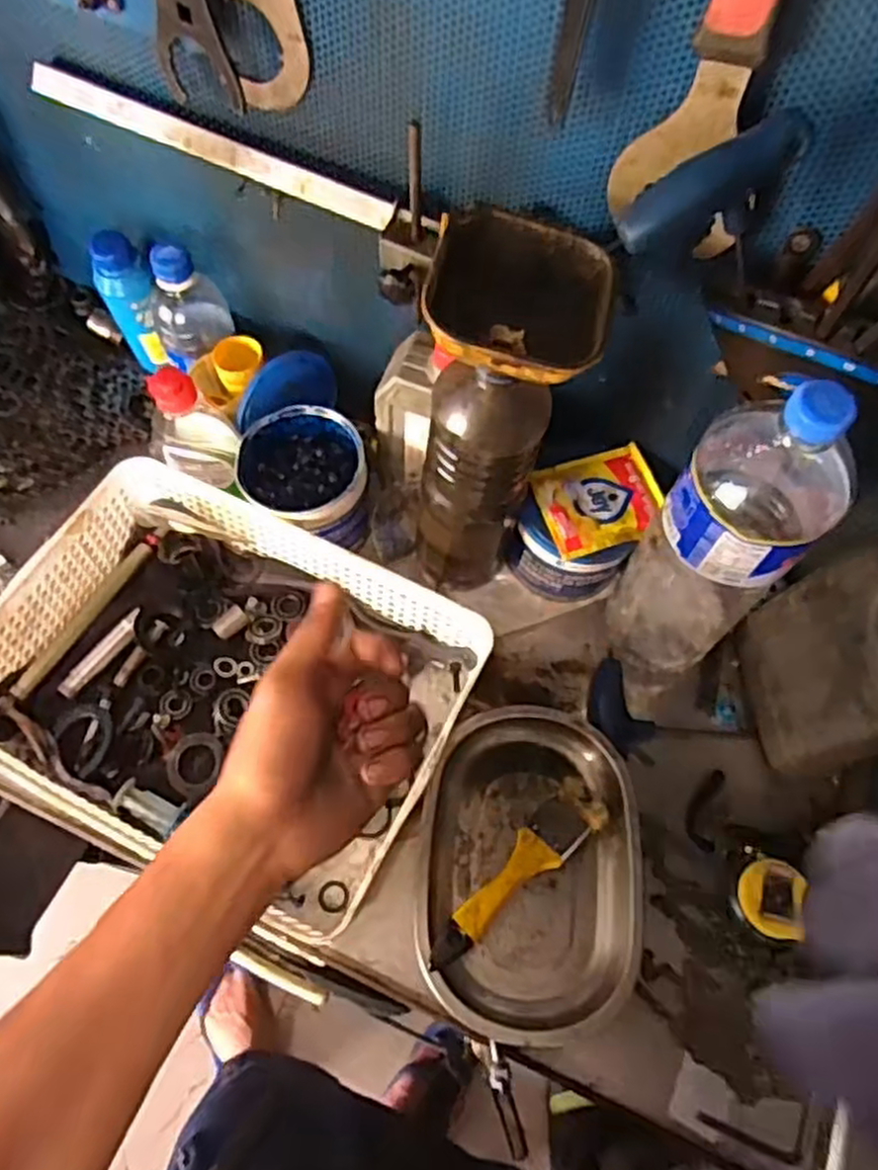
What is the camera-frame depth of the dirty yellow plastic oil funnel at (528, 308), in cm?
41.1
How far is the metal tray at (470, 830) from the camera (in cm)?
55.6
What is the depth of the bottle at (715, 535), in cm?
52.2
